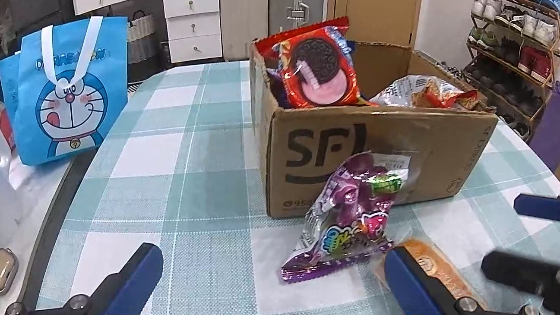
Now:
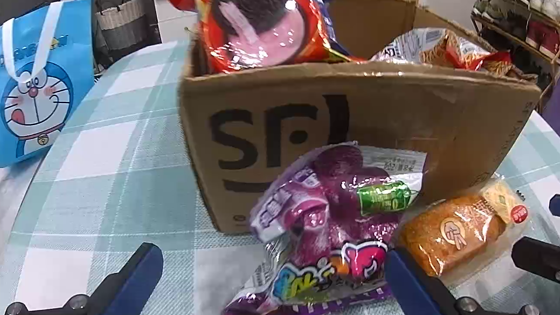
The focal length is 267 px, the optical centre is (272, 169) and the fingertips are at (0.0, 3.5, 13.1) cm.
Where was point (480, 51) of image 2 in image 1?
[455, 90]
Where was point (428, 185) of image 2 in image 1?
[415, 186]
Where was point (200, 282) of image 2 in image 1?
[257, 251]
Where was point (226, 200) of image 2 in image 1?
[284, 189]
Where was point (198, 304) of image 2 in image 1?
[256, 266]
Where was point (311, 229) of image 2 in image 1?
[348, 203]
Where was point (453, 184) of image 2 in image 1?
[434, 187]
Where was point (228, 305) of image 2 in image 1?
[286, 262]
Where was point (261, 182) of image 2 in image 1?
[309, 176]
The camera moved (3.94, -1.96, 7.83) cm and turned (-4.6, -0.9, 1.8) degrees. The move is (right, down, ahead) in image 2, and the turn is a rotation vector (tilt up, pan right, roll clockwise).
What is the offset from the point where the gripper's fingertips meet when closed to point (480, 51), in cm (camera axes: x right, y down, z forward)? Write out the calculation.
Same point in image 1: (455, 90)
Lens distortion: too large to triangulate
Estimated depth ≈ 13.8 cm
Right of the camera ≈ 15.5 cm
Down from the camera ≈ -8.8 cm
Offset = (right, down, depth) - fingertips = (15.5, -8.8, 13.8) - (0.0, 3.5, 13.1) = (15.5, -12.3, 0.7) cm
Would closing now pinch that exact spot? no
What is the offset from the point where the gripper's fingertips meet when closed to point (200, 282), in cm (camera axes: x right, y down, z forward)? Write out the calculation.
Same point in image 1: (257, 251)
Lens distortion: too large to triangulate
Estimated depth ≈ 16.2 cm
Right of the camera ≈ -4.8 cm
Down from the camera ≈ 7.6 cm
Offset = (right, down, depth) - fingertips = (-4.8, 7.6, 16.2) - (0.0, 3.5, 13.1) = (-4.8, 4.1, 3.1) cm
Would closing now pinch that exact spot? no
